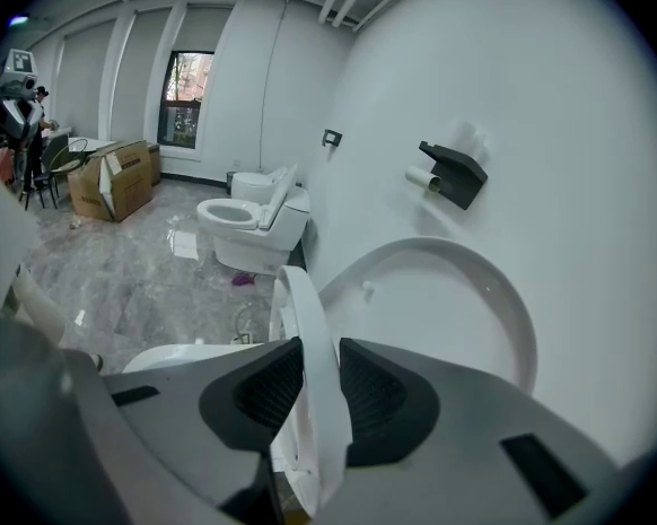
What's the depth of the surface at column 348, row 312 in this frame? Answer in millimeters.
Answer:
355
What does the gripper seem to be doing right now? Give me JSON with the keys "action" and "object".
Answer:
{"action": "gripping, perhaps to raise or lower it", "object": "white toilet seat"}
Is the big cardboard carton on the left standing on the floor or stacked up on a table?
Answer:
The cardboard carton is standing on the floor.
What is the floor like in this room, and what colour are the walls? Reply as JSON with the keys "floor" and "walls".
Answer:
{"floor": "shiny grey marbled surface", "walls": "white"}
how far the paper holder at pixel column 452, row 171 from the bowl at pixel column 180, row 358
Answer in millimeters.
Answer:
930
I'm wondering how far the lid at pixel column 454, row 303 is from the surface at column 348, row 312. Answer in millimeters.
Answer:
208
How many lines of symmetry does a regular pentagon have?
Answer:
A regular pentagon has five lines of symmetry.
